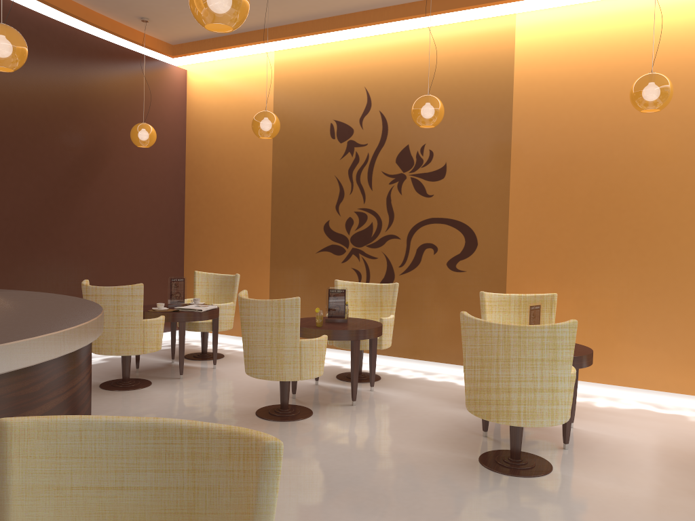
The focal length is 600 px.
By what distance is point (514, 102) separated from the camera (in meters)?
6.33

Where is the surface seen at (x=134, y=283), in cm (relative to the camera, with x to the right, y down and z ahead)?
(-278, 30, 785)

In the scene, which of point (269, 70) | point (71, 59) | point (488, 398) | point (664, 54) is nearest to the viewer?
point (488, 398)

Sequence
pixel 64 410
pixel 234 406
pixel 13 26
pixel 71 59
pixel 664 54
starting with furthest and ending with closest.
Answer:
pixel 71 59
pixel 13 26
pixel 664 54
pixel 234 406
pixel 64 410

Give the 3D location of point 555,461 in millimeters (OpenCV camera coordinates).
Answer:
(1413, 1366, 4087)

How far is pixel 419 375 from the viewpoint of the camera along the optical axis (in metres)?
6.57

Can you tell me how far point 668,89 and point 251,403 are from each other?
4.17 meters

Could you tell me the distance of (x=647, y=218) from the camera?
18.8 ft

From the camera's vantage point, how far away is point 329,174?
293 inches

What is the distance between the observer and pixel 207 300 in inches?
298

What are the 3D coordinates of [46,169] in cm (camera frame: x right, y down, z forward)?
(-330, -100, 659)

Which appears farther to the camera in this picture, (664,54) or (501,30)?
(501,30)

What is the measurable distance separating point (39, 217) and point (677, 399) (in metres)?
6.79

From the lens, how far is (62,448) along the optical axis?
60.7 inches

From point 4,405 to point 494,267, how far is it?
520 cm

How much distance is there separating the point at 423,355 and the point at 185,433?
550cm

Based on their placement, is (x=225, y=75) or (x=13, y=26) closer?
(x=13, y=26)

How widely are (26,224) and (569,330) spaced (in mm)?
5538

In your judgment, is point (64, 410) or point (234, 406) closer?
point (64, 410)

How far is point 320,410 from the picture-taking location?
16.9ft

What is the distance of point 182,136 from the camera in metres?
8.52

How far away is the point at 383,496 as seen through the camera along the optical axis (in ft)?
11.4

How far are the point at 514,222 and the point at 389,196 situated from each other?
150 cm
